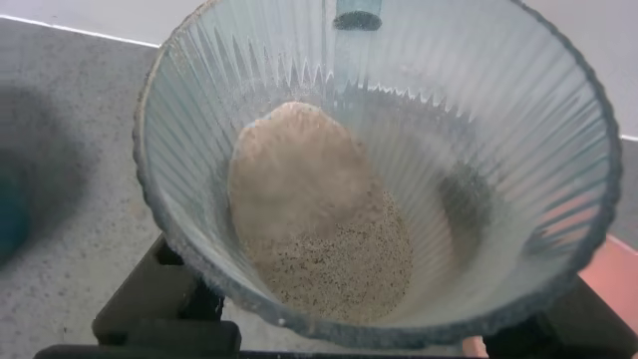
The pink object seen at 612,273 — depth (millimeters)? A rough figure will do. 237
